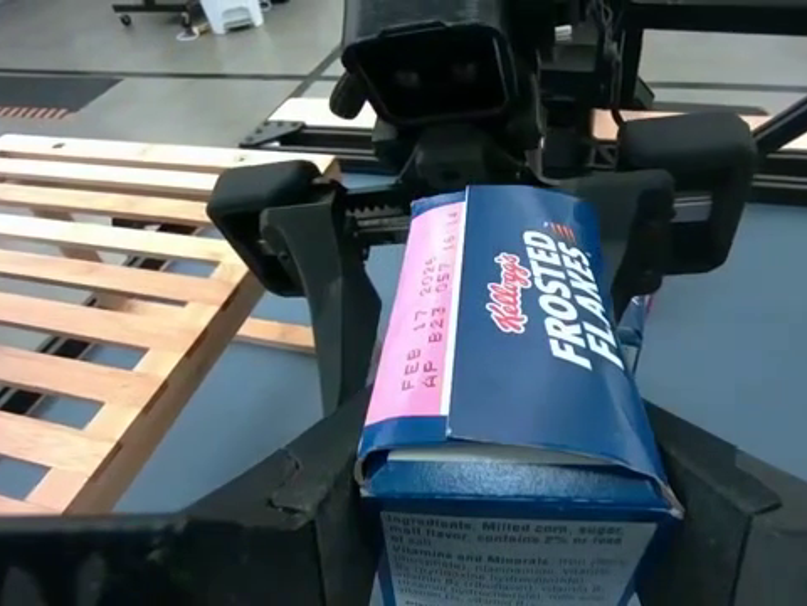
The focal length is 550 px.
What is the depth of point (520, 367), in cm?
7.9
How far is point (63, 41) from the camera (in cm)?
365.4
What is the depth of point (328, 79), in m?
2.862
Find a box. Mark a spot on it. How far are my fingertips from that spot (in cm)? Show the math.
Where the fingertips would meet: at (494, 403), depth ≈ 11.0 cm
Box: at (523, 504), depth ≈ 7.0 cm
Ahead = object depth - fingertip depth = 7.0 - 11.0 = -4.0 cm
Right of the fingertips ≈ 0.0 cm
Down from the fingertips ≈ 0.6 cm
Distance = √(ahead² + right² + down²) = √((-4.0)² + 0.0² + 0.6²) = 4.0 cm
